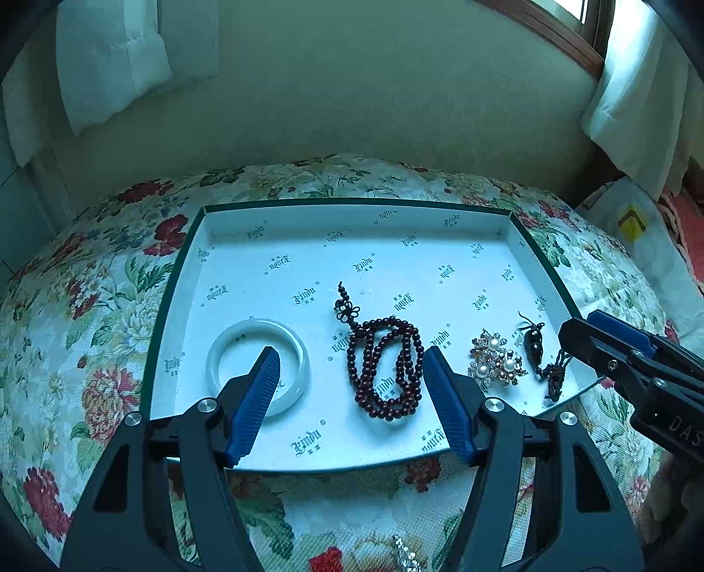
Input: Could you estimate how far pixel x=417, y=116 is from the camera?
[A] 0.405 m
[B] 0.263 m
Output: A
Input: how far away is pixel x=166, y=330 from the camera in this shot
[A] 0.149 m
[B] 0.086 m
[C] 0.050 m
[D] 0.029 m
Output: A
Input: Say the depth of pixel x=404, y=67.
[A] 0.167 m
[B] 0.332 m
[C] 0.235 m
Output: B
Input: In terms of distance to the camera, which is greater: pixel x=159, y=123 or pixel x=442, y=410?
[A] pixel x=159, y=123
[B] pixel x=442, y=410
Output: A
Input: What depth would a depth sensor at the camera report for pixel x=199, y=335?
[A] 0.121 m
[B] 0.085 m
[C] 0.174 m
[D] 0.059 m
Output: C
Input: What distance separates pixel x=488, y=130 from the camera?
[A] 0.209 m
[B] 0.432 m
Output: B
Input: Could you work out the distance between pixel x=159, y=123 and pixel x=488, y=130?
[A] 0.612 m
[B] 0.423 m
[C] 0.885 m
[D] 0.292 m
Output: A
